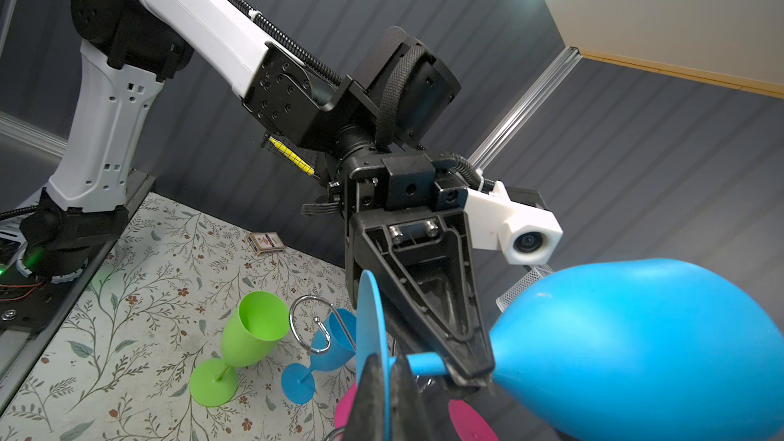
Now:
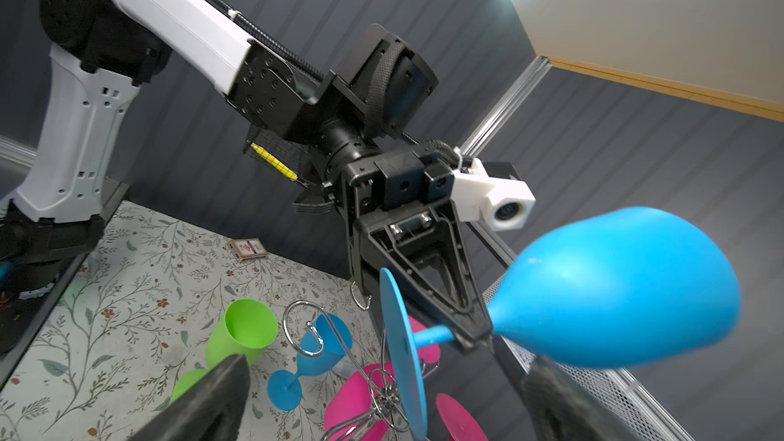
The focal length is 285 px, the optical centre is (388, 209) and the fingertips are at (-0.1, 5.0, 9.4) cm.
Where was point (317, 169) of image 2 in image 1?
[330, 174]
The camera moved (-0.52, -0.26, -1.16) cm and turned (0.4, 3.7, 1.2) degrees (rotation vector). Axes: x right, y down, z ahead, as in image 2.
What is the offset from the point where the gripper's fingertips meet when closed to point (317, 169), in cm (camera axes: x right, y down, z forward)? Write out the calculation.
Match in image 1: (330, 174)
Lens distortion: small
Corrected for the turn = (330, 174) rotated by (-0.4, -3.7, -1.2) degrees = (310, 177)
Disparity in y = 177 − 169 = 8 px, too small to triangulate
Estimated depth ≈ 23.7 cm
Right of the camera ≈ -5.9 cm
Down from the camera ≈ -3.1 cm
From the fingertips = (right, down, depth) − fingertips = (-5.9, -3.1, 23.7) − (-0.1, 5.0, 9.4) = (-5.8, -8.1, 14.3) cm
Between the fingers? no
